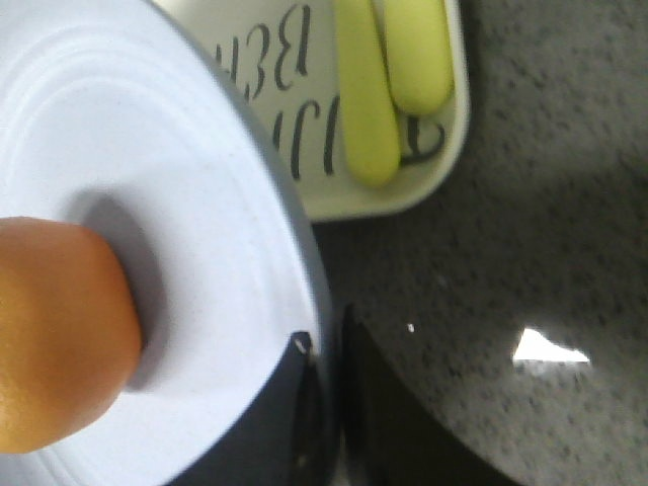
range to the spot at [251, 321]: 135 mm
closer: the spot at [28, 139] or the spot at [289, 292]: The spot at [289, 292]
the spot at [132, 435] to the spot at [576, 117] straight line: 174 mm
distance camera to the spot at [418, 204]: 182 mm
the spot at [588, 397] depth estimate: 153 mm
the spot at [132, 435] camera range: 167 mm
